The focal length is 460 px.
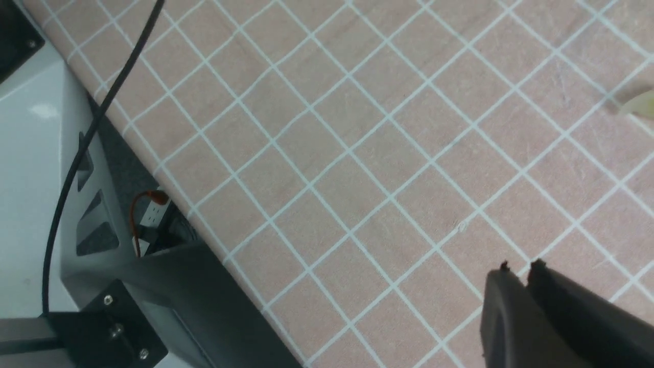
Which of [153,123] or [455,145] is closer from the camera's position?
[455,145]

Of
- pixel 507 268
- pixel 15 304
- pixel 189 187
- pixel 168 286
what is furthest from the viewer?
pixel 168 286

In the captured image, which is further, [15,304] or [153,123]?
[15,304]

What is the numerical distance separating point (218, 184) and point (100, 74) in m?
0.158

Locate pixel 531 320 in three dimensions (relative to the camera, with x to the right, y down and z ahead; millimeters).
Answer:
(37, 24, 88)

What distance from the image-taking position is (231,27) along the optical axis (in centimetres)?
40.1

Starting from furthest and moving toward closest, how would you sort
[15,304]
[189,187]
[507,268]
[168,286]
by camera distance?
[168,286] > [15,304] > [189,187] > [507,268]

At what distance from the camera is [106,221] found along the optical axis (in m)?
0.553

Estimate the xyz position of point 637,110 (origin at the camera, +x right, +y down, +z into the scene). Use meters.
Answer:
(0.211, -0.058, 0.326)

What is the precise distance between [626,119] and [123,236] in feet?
1.770

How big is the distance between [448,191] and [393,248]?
0.058 meters

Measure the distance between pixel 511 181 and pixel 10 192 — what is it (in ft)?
1.489

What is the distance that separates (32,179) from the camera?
0.451 m

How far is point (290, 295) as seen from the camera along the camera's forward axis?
0.337 metres

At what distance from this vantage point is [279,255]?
1.132 ft

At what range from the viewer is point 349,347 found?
0.322 metres

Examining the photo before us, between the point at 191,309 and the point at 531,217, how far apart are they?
430 mm

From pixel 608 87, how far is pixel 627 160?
2.16 inches

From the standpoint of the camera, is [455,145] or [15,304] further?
[15,304]

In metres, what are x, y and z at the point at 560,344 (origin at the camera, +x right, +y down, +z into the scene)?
(0.039, 0.027, 0.082)

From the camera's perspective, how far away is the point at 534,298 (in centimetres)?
9.5

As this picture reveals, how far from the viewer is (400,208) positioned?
339 millimetres

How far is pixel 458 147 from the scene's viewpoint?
0.343 meters
